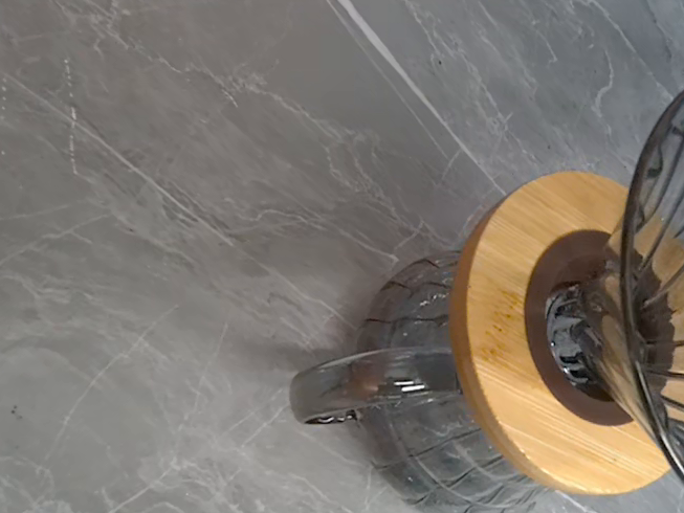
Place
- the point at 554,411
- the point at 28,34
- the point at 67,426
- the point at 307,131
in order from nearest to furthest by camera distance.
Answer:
the point at 554,411 → the point at 67,426 → the point at 28,34 → the point at 307,131

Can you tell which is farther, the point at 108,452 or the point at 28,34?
the point at 28,34

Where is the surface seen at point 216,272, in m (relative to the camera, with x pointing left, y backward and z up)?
(0.045, -0.296, -0.007)

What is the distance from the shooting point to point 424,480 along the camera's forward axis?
260 millimetres

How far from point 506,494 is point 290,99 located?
180 millimetres

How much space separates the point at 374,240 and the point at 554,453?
144 mm

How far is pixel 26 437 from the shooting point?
0.264 metres

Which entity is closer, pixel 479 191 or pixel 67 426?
pixel 67 426

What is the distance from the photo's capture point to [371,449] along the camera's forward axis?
293 mm

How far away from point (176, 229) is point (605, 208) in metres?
0.162

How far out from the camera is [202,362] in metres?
0.285

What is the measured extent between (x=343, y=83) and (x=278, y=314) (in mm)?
104

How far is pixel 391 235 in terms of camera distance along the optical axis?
32.2cm

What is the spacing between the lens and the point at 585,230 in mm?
220

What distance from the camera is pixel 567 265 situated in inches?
8.48

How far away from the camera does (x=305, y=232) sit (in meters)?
0.311

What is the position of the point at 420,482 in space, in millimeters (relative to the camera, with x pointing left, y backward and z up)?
(-30, -262, -80)

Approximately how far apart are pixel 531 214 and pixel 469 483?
97 mm

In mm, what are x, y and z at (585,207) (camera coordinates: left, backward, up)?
(-79, -223, 16)

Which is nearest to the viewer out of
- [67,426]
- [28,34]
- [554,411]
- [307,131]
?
[554,411]

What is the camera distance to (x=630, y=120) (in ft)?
1.269

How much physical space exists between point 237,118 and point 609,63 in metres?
0.211
